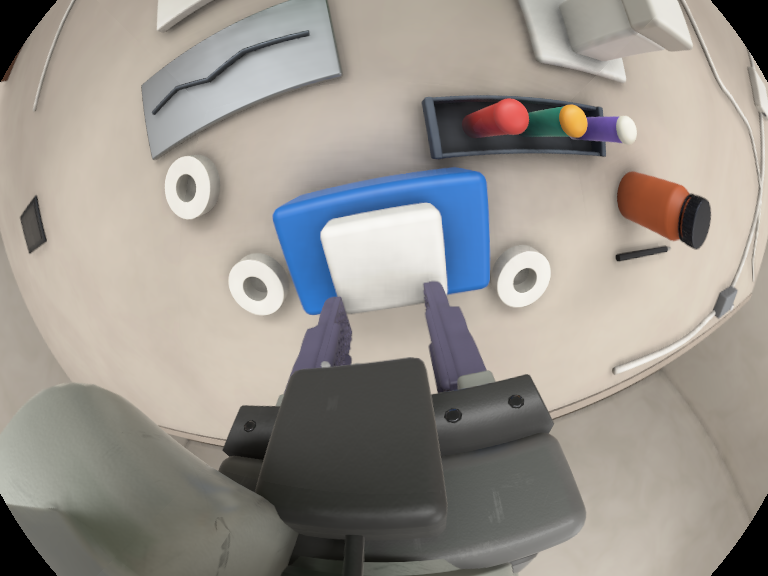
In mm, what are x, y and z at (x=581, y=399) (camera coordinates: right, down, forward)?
(391, 221, 384)

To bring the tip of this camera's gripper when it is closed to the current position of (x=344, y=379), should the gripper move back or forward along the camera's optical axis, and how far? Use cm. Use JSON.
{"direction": "back", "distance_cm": 10.6}

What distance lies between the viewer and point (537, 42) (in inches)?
5.15

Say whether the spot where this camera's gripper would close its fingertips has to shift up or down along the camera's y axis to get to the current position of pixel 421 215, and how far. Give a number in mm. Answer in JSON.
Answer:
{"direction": "up", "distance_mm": 52}

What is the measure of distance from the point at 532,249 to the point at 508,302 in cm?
6.0

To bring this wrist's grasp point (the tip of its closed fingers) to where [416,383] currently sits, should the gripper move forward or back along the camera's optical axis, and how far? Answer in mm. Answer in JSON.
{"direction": "back", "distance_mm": 110}

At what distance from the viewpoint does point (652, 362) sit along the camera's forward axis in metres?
0.358

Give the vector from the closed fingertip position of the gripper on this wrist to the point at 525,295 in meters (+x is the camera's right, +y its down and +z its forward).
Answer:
(0.147, -0.005, 0.089)

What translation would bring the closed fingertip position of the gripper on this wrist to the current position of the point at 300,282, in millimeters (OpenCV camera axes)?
(-62, -17, 29)

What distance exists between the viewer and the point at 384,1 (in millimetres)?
128

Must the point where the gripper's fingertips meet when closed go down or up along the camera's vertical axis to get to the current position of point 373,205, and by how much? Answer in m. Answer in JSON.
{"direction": "up", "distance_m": 0.065}

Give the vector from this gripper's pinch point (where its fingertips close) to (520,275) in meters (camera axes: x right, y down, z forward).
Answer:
(0.146, -0.026, 0.098)

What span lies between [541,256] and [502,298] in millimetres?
59

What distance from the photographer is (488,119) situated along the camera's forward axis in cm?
13.2

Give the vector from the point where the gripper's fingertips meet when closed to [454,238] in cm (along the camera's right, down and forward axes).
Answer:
(4.7, -4.6, 1.3)

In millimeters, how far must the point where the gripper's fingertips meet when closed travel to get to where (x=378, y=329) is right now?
134

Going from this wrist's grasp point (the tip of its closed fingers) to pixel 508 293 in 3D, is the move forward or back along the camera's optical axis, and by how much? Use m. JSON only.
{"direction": "forward", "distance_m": 0.088}

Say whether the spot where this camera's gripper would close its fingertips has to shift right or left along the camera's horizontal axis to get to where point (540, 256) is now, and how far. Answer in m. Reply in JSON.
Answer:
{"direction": "right", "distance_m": 0.153}

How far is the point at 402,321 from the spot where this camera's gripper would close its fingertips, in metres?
0.129

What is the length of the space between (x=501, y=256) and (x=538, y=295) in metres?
0.062
